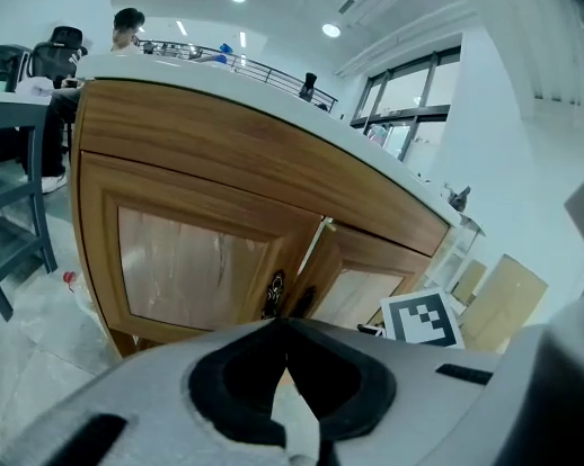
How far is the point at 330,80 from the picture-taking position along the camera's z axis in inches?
181.32

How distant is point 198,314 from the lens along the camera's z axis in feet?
0.694

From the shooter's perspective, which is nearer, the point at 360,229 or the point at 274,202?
the point at 274,202

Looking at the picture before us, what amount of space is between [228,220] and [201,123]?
0.092m

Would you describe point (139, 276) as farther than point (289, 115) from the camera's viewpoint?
Yes

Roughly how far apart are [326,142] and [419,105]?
14.360ft

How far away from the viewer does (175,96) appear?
0.103 metres

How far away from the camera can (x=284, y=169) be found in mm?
155

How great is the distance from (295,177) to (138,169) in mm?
151

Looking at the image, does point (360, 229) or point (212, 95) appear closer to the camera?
point (212, 95)

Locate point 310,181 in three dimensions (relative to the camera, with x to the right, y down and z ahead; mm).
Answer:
(19, -51, 166)

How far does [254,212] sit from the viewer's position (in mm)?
165

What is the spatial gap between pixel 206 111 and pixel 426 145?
12.506 feet

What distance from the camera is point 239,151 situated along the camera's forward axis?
138 millimetres

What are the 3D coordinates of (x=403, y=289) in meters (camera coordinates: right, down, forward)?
(0.224, 0.114, 0.302)

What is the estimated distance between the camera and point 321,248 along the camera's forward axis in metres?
0.200

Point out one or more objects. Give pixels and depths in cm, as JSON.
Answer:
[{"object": "cabinet", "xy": [206, 162], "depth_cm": 13.5}]

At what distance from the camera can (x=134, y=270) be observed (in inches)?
6.36
